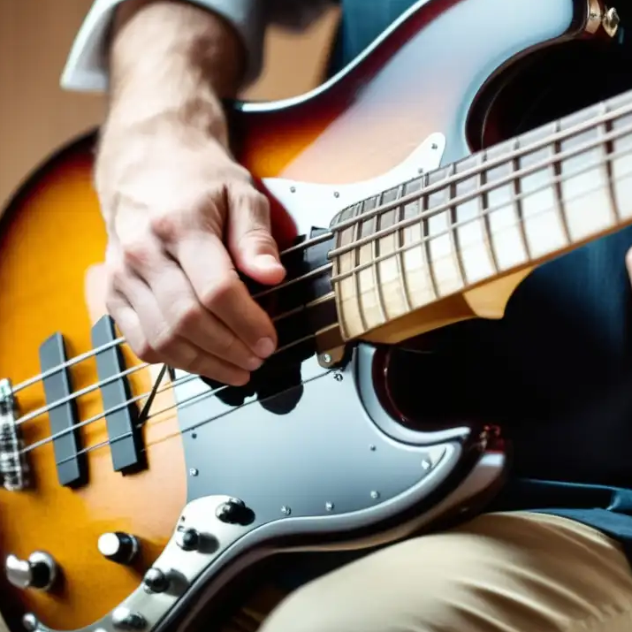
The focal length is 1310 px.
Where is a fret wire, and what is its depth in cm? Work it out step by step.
Pixel: (376, 264)
Edge pixels: (377, 194), (384, 322)
Size in the image = √((384 − 377)² + (322 − 194)²) = 128 px
Real size ≈ 6.2 cm
Depth = focal length × real size / size in the image = 1310 × 6.2 / 128 = 63.5 cm
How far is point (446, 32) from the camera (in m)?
0.653
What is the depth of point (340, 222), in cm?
65.5
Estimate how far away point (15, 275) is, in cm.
81.2
